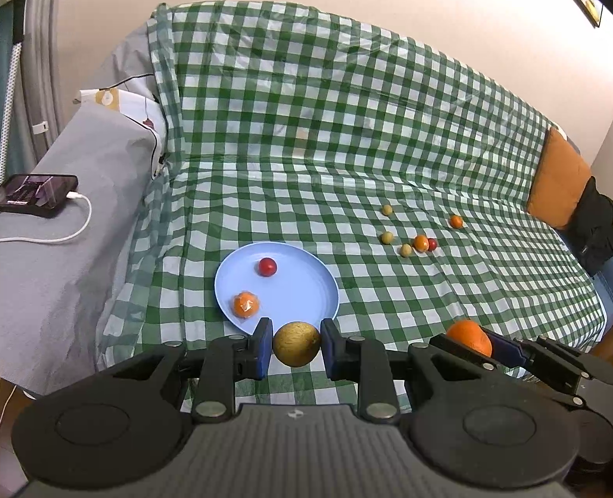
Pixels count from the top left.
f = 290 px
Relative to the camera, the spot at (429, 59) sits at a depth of 66 cm.
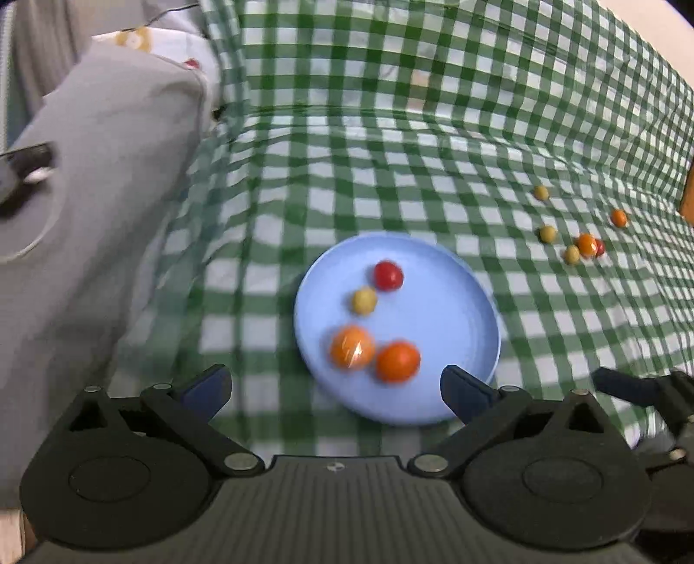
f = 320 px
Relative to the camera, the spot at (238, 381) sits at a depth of 25 cm.
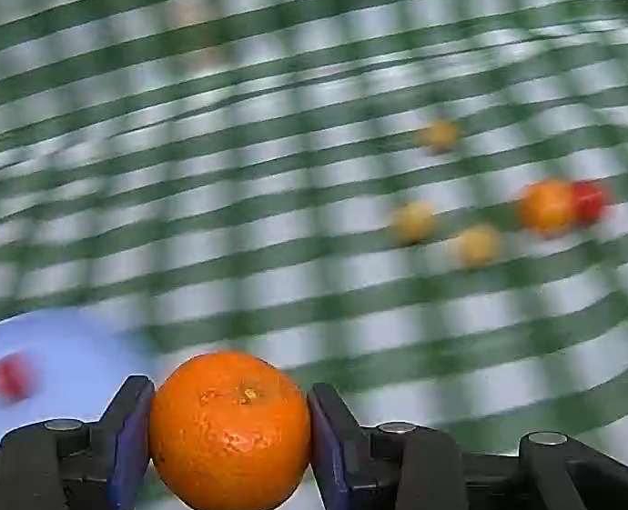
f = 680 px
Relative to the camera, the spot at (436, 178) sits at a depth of 50 cm.
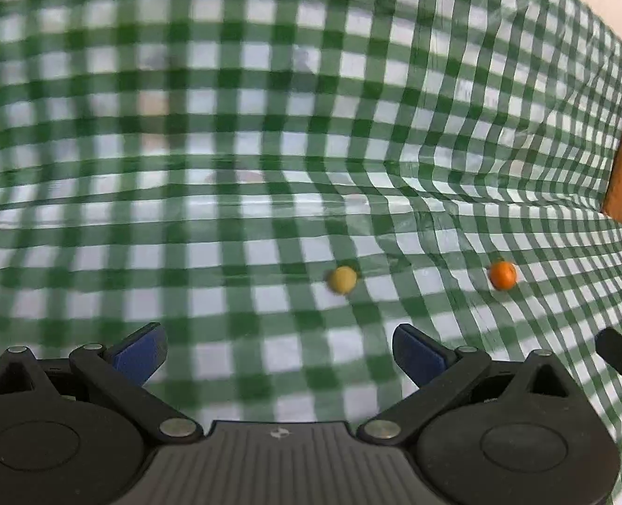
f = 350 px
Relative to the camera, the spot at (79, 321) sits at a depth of 26 cm.
